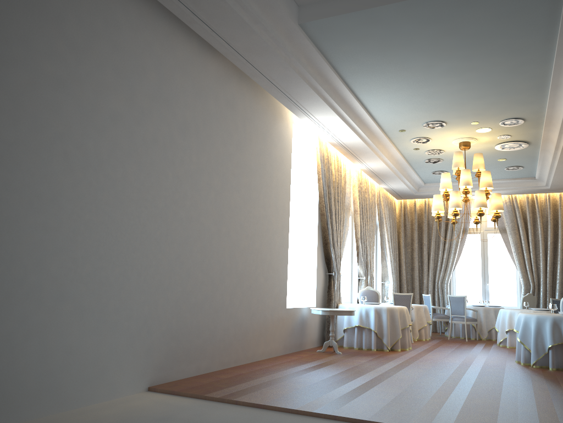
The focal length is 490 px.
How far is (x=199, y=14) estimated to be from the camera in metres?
5.43

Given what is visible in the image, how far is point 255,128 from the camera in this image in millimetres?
7552

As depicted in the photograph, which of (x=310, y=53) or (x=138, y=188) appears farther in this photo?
(x=310, y=53)

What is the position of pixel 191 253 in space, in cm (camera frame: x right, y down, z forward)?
(-110, 51, 594)

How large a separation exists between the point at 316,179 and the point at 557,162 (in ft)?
17.9

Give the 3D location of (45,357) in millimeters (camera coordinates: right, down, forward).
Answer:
(-1963, 1216, 4062)

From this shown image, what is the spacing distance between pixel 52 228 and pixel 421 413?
3667 millimetres

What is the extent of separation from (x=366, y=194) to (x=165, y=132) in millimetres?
7855

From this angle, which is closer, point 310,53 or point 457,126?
point 310,53

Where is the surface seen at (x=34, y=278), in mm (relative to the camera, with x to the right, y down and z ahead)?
(-2021, 548, 3997)

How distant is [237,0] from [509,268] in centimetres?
1849

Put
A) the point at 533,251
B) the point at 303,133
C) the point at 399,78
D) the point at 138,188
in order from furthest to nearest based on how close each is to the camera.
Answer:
the point at 533,251, the point at 303,133, the point at 399,78, the point at 138,188

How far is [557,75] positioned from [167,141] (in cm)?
560

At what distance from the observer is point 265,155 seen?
783 centimetres

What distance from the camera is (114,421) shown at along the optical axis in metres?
3.97

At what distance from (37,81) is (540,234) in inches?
532

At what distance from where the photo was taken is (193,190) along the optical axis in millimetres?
6035

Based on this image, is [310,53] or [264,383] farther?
[310,53]

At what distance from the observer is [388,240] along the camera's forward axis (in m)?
14.0

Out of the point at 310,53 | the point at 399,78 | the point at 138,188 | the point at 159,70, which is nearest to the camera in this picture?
the point at 138,188

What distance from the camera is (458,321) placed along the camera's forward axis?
12.2m

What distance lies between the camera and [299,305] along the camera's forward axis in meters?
9.70

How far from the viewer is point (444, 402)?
4.98m
